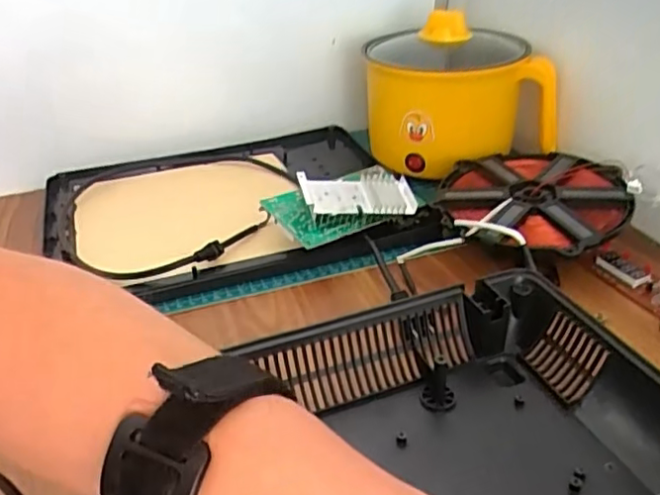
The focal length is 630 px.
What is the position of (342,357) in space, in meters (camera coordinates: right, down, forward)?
(0.008, 0.068, 0.391)

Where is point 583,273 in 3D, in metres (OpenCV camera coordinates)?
(0.207, 0.021, 0.514)

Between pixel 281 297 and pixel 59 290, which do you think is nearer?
pixel 59 290

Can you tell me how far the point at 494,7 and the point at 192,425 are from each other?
752 millimetres

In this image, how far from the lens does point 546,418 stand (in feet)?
1.227

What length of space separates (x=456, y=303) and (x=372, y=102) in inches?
12.80

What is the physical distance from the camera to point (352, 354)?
393 mm

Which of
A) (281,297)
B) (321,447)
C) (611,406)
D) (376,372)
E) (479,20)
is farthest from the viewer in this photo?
(479,20)

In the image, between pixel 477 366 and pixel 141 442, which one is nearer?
pixel 141 442

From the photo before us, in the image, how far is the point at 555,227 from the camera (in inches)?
20.50

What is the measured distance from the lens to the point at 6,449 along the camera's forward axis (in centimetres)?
24.1

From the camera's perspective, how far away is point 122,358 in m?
0.226

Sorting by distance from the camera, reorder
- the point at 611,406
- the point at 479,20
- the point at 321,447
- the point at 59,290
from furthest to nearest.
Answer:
the point at 479,20 → the point at 611,406 → the point at 59,290 → the point at 321,447

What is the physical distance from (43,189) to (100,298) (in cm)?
52.6

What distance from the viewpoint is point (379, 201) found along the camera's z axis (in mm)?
548

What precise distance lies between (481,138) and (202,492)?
532 mm

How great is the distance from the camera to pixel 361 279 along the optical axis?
53.2cm

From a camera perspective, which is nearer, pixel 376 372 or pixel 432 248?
pixel 376 372

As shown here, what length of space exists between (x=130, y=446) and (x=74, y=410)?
1.22 inches

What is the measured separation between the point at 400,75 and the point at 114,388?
1.554 ft

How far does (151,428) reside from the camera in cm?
21.0

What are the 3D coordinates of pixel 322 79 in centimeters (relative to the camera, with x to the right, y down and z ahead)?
(-1.1, -22.8, 85.7)

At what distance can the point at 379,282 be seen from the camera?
1.744 feet
